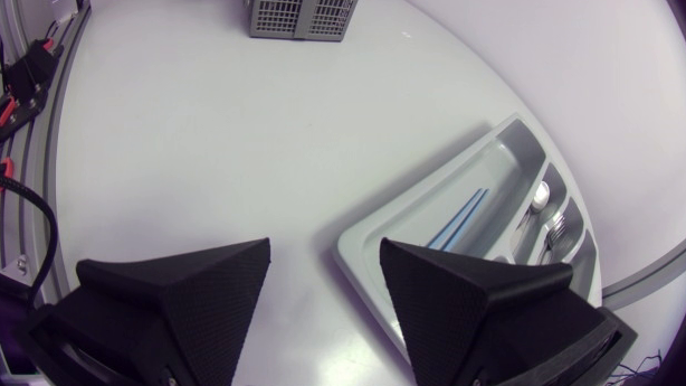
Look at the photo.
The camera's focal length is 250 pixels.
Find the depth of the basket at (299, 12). 0.27 m
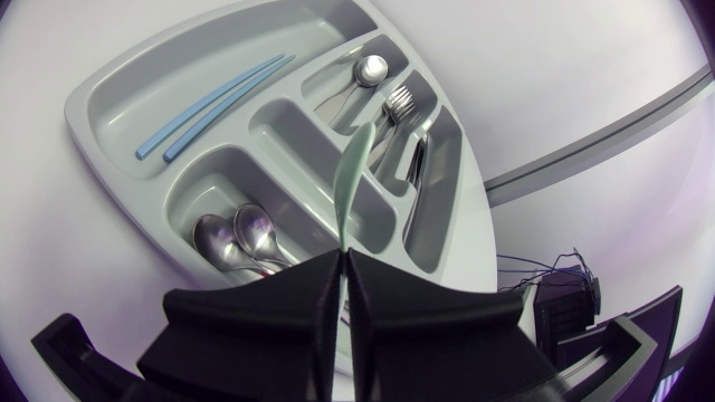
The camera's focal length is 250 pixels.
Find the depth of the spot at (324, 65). 0.19 m
